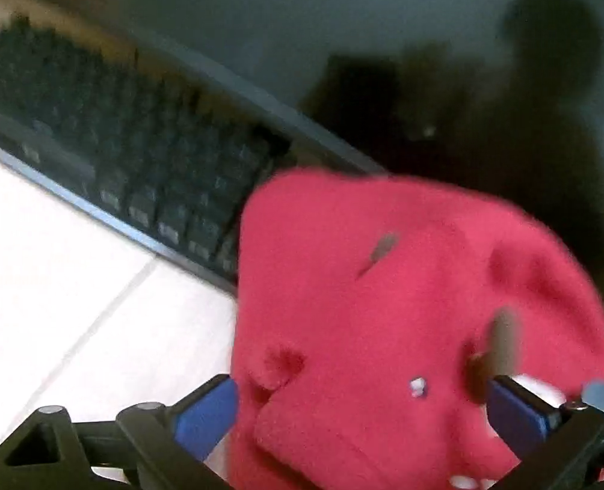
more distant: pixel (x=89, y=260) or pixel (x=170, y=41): pixel (x=170, y=41)
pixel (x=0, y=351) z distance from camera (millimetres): 175
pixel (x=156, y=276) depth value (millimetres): 261
